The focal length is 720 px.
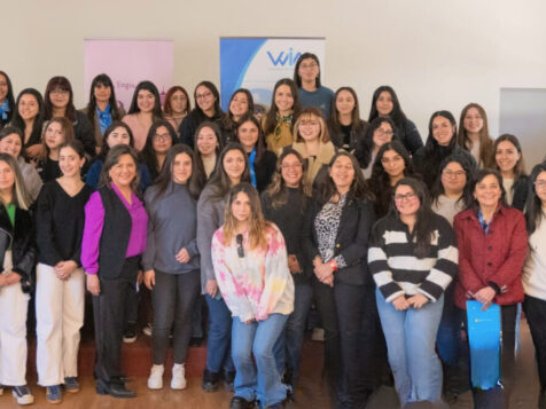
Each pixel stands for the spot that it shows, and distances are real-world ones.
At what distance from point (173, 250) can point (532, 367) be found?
96.9 inches

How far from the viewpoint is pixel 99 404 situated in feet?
13.4

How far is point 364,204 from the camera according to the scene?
4085 millimetres

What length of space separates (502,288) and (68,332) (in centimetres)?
245

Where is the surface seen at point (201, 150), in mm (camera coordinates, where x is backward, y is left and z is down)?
(-4458, 445, -334)

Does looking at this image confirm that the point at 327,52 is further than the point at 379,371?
Yes

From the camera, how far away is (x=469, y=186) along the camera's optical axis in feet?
13.9

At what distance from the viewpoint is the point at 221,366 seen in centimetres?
440

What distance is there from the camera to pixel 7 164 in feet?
12.9

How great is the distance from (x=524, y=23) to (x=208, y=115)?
13.2 feet

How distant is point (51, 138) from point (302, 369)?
2181mm

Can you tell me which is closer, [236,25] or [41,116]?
[41,116]

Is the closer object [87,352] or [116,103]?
[87,352]

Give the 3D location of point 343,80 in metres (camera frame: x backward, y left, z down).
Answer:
(-7.43, -0.71, -1.26)

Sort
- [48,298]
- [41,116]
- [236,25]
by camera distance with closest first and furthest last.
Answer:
[48,298] → [41,116] → [236,25]

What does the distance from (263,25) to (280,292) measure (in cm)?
398

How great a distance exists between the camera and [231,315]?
4.18 metres

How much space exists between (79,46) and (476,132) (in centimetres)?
391

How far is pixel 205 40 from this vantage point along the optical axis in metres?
7.16

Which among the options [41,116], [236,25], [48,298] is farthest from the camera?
[236,25]

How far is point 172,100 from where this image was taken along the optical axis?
220 inches

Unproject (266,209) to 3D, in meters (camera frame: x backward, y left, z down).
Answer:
(-4.10, 0.04, 0.03)

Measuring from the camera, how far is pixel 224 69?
6.75 m
